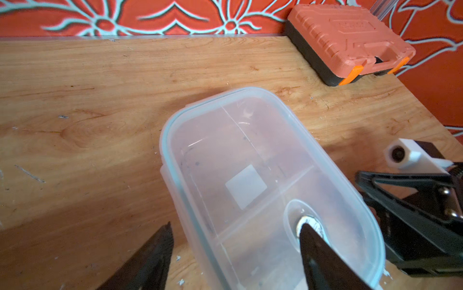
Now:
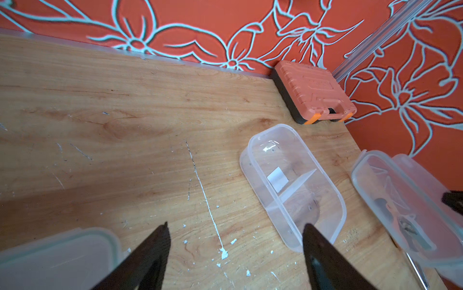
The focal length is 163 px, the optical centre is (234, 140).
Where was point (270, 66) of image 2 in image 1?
[281, 19]
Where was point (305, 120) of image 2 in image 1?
[341, 79]
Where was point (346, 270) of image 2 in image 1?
on the gripper
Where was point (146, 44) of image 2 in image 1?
[115, 22]
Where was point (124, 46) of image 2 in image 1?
[90, 30]
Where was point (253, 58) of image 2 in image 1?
[256, 12]
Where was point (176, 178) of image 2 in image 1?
[162, 189]
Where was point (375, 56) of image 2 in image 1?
out of view
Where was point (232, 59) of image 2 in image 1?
[229, 19]
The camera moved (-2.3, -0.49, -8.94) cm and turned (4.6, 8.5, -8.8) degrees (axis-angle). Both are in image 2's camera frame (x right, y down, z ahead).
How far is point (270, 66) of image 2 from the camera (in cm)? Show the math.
In image 1: (281, 19)
Lens distortion: small, but non-square pixels can throw off triangulation
Estimated depth ≈ 51.8 cm
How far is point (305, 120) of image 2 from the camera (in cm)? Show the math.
In image 1: (341, 79)
Lens distortion: small
Without the rotation = (341, 79) rotated by (-4.6, -8.5, 8.8) degrees = (314, 111)
Parallax in x = 314 - 305 = 9 px, too small to triangulate
Estimated depth ≈ 43.8 cm
